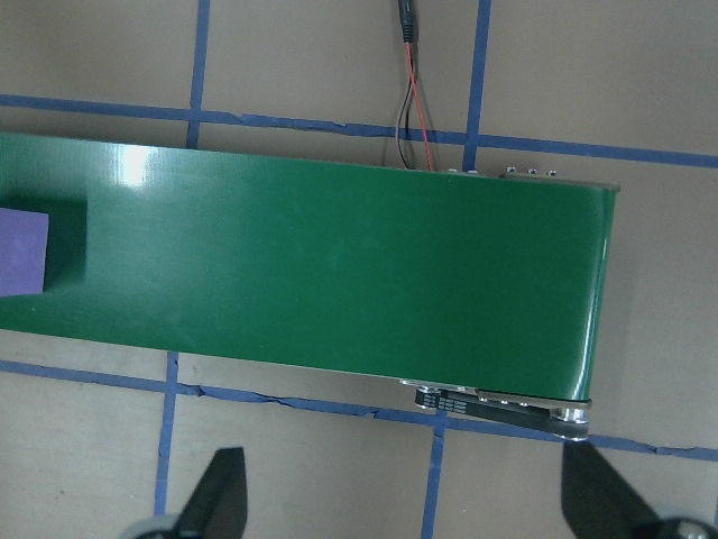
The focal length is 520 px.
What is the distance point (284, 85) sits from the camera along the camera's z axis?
0.44 m

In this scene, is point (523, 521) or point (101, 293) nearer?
point (101, 293)

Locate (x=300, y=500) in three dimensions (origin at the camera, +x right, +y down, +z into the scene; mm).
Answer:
(-56, 205, 459)

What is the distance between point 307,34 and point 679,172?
32.6cm

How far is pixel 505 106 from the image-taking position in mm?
428

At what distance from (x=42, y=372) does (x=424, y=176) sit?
387mm

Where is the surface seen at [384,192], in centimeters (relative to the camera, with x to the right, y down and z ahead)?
(1.5, -5.4, 36.9)

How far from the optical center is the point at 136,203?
0.38 metres

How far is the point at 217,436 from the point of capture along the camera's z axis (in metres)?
0.46

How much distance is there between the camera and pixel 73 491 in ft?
1.56

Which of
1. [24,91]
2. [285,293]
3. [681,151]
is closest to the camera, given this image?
[285,293]

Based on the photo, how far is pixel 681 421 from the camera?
1.405 feet

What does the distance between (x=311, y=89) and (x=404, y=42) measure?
0.09m

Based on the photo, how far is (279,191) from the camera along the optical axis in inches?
14.77

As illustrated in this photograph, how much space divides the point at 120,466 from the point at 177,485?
0.183ft

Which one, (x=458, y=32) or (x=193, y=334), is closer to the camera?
(x=193, y=334)

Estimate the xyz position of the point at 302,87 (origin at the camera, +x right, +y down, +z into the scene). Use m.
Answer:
(-0.052, -0.154, 0.440)

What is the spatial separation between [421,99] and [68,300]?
0.32 m

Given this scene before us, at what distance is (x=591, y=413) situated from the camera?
434mm

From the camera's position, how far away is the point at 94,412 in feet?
1.54

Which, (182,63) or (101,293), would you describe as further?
(182,63)

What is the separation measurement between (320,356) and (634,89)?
32.9 cm

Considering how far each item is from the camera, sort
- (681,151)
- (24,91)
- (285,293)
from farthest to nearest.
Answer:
(24,91) → (681,151) → (285,293)
